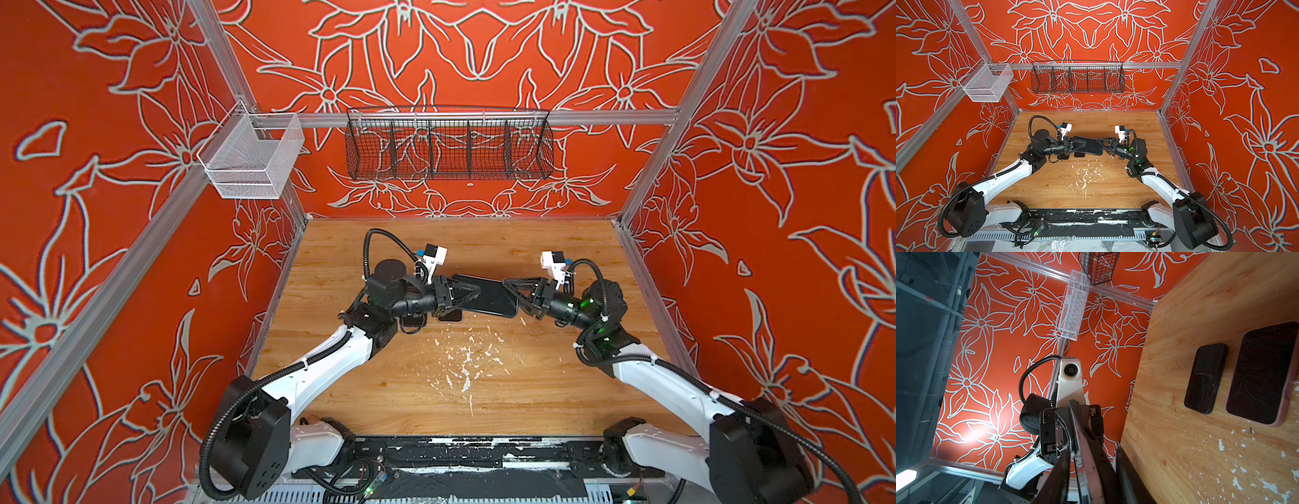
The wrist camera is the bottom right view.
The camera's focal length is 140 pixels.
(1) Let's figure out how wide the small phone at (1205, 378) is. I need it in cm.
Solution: 6.8 centimeters.
